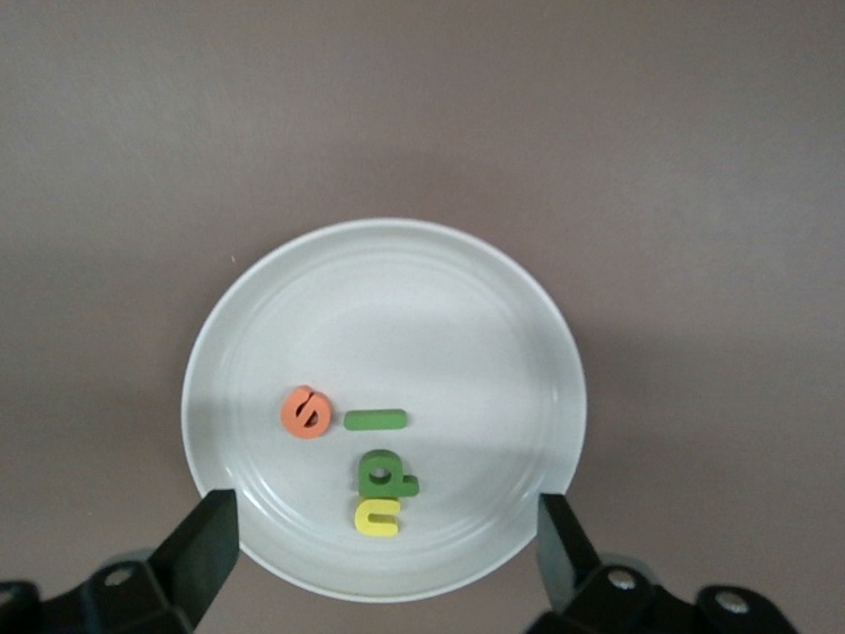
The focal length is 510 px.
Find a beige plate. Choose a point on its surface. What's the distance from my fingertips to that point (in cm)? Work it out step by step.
Where the fingertips would meet: pixel (392, 505), depth: about 16.4 cm
Beige plate: pixel (528, 330), depth: about 25.7 cm
Ahead = object depth - fingertip depth = 25.7 - 16.4 = 9.3 cm
Right of the fingertips: about 6.2 cm
Down from the fingertips: about -5.4 cm
Total distance = sqrt(ahead^2 + right^2 + down^2) = sqrt(9.3^2 + 6.2^2 + (-5.4)^2) = 12.4 cm
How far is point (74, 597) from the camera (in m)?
0.103
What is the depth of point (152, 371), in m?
0.263
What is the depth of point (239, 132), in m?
0.247
